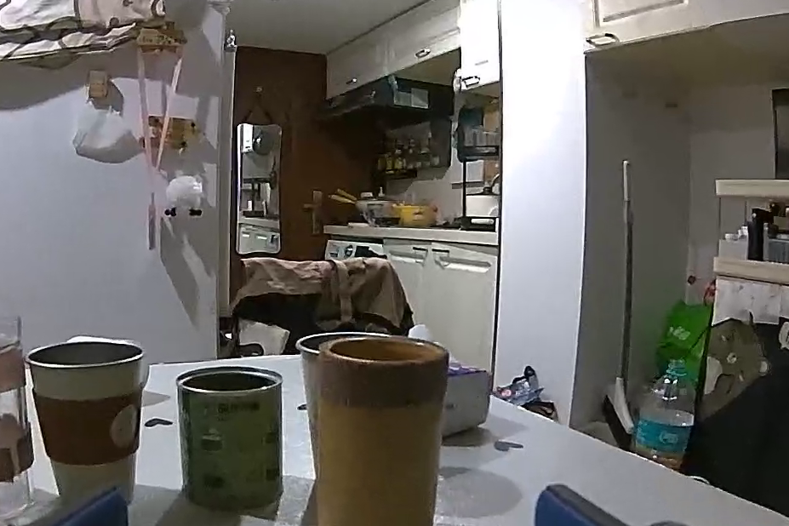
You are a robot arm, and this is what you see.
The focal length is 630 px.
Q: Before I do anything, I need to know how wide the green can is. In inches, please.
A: 2.6
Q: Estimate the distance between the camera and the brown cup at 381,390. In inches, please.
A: 12.3
